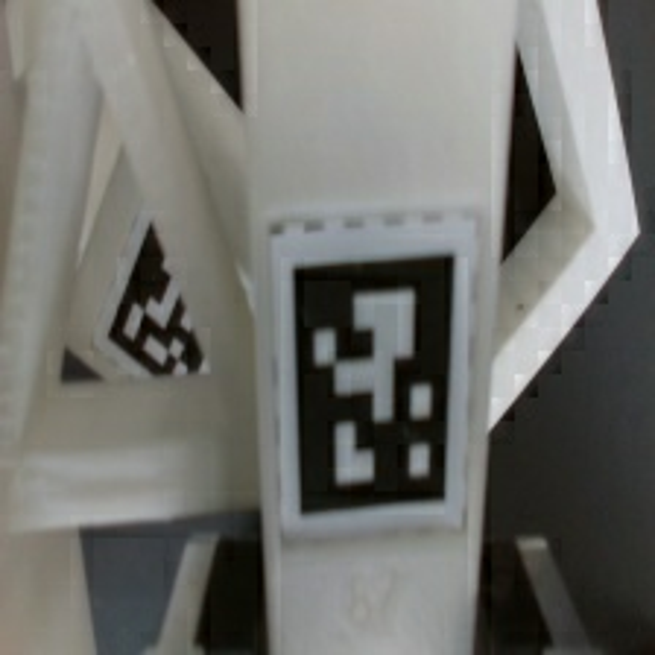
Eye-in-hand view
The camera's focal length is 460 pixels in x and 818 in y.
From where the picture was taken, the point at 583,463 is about 29.9 cm away.
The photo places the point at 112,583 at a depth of 24.5 cm.
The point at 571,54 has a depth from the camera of 19.0 cm.
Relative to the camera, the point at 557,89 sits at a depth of 19.8 cm.
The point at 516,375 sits 22.7 cm from the camera.
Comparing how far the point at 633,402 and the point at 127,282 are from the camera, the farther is the point at 633,402.
